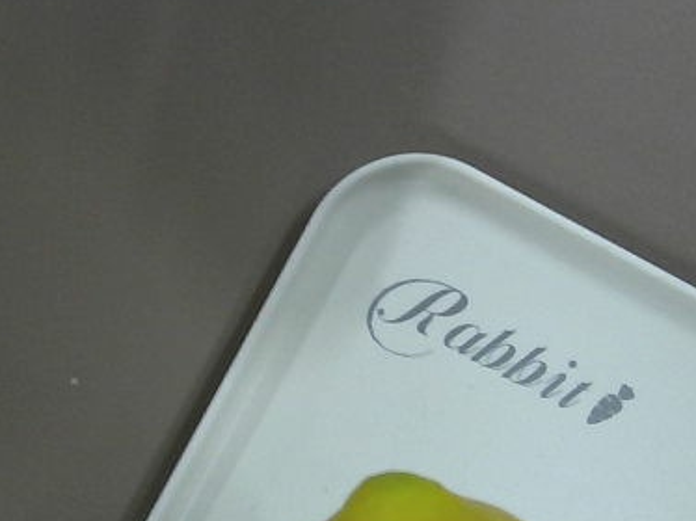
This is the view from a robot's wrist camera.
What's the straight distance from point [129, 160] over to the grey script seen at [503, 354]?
132 mm
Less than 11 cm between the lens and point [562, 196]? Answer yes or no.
no
